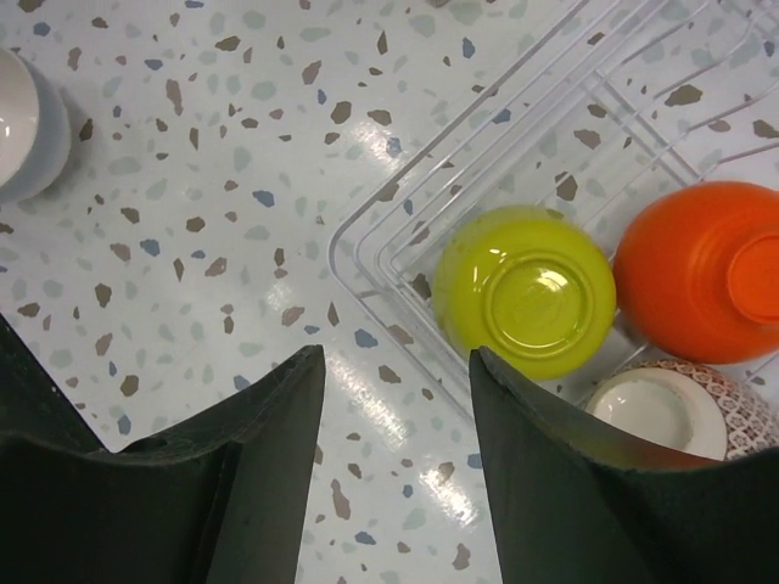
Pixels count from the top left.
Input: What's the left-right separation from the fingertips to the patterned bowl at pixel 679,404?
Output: Right: 14.6 cm.
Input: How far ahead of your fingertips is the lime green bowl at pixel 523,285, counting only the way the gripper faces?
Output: Roughly 9.1 cm.
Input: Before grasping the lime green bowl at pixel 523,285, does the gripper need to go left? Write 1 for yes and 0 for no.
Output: 0
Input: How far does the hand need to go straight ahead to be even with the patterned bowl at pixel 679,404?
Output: Roughly 3.4 cm.
